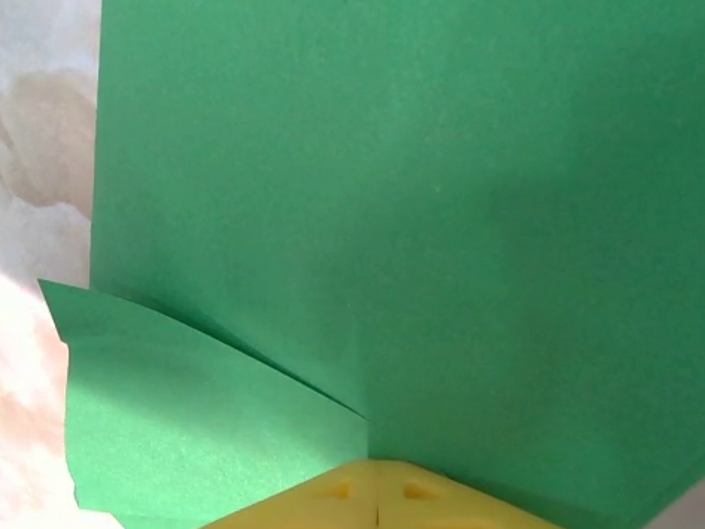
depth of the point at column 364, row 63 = 6.7 centimetres
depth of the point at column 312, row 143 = 7.4 centimetres
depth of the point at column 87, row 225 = 10.8 centimetres
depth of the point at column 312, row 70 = 7.1 centimetres
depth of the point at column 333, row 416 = 8.9 centimetres
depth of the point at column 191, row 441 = 10.9 centimetres
